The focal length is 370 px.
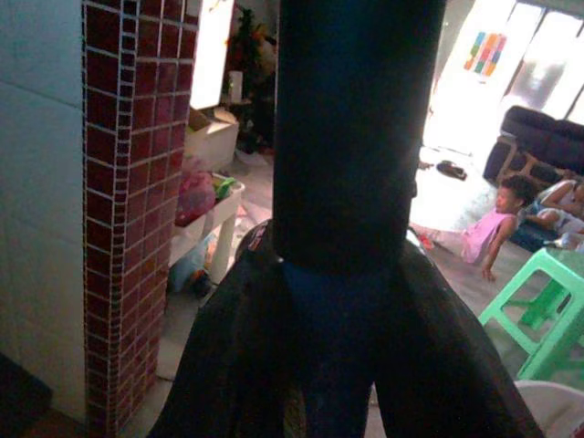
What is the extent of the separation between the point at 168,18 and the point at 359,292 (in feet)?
1.804

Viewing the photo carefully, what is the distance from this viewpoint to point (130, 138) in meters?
0.513

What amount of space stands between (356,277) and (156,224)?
66.4cm

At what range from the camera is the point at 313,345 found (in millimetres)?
70

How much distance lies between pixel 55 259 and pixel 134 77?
370mm

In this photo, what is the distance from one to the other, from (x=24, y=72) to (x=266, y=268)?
0.619 meters

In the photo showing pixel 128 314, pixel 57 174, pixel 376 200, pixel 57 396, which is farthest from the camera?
pixel 57 396

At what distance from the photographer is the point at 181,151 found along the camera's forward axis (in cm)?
66.8

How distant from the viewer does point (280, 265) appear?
69mm

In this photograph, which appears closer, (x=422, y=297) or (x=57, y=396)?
(x=422, y=297)

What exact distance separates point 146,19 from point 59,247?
0.402 meters

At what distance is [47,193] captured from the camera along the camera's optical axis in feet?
1.932

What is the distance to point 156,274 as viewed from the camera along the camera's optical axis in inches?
29.38

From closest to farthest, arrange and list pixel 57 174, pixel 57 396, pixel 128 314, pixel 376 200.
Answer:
pixel 376 200
pixel 57 174
pixel 128 314
pixel 57 396

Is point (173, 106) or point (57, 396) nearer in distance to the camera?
point (173, 106)

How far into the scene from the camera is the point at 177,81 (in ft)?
1.895

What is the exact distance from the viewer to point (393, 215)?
0.064 meters

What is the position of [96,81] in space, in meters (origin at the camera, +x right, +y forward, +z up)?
(-0.253, 0.480, 0.171)

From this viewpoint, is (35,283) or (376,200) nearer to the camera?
(376,200)

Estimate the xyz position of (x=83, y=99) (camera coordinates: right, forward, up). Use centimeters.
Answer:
(-27.9, 49.7, 15.3)

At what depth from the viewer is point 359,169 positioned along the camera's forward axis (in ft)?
0.194

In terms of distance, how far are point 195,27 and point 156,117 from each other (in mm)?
155

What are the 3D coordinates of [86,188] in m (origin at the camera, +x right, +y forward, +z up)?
(-0.307, 0.553, 0.038)
